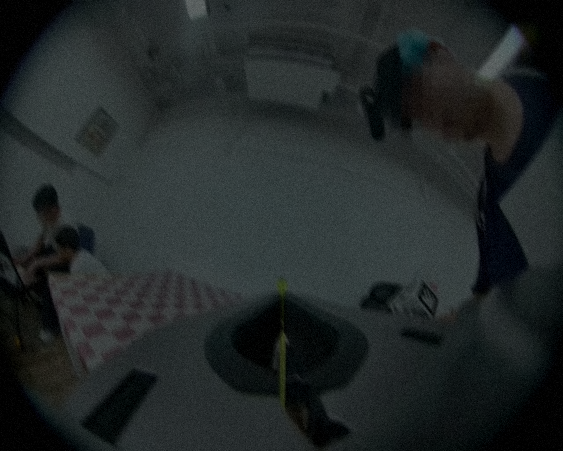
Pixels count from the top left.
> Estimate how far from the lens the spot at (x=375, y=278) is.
Approx. 1.08 meters.
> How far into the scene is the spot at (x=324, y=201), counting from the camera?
Approx. 1.21 meters.
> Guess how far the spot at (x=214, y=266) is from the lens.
Approx. 1.06 meters.
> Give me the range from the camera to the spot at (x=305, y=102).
Approx. 1.22 meters.
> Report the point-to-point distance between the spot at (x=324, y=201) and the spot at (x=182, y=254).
Approx. 1.43 meters.
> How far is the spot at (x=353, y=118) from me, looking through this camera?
Approx. 1.50 meters.
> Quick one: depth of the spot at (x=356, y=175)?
Approx. 1.29 meters.
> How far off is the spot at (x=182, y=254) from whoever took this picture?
Approx. 1.06 meters.
